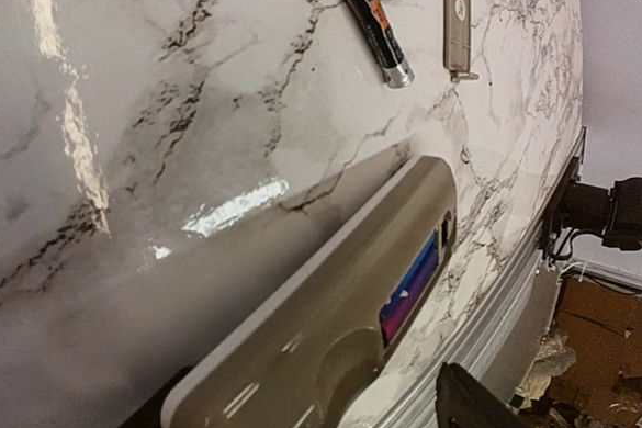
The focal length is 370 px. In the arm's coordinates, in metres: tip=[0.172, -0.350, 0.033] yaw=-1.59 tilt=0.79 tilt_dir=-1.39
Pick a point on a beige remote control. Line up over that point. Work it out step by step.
Beige remote control: pixel (322, 346)
Going straight down, the gripper lands at: (321, 387)
Gap right in the image ≈ -0.003 m
Gap up in the image ≈ 0.019 m
Image right, in the arm's axes = (cos(yaw), sin(yaw)) = (cos(-1.59), sin(-1.59)) = (-0.019, -1.000)
Image up, in the arm's axes = (-sin(yaw), cos(yaw)) = (1.000, -0.019)
Move = gap right × image right + gap up × image up = -0.003 × (-0.019, -1.000) + 0.019 × (1.000, -0.019) = (0.019, 0.003) m
Goal = tip + move = (0.172, -0.350) + (0.019, 0.003) = (0.191, -0.347) m
Distance to move = √(0.019² + 0.003²) = 0.019 m
Lined up before moving (within 0.02 m)? 0.019 < 0.02, so yes
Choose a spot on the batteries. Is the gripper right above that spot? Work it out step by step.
Batteries: pixel (376, 26)
Going straight down, the gripper lands at: (321, 387)
Gap right in the image ≈ 0.042 m
Gap up in the image ≈ 0.097 m
Image right, in the arm's axes = (cos(yaw), sin(yaw)) = (cos(-1.59), sin(-1.59)) = (-0.019, -1.000)
Image up, in the arm's axes = (-sin(yaw), cos(yaw)) = (1.000, -0.019)
Move = gap right × image right + gap up × image up = 0.042 × (-0.019, -1.000) + 0.097 × (1.000, -0.019) = (0.096, -0.044) m
Goal = tip + move = (0.172, -0.350) + (0.096, -0.044) = (0.268, -0.394) m
Distance to move = √(0.096² + (-0.044)²) = 0.106 m
Lined up (within 0.02 m)? 0.106 ≥ 0.02, so no
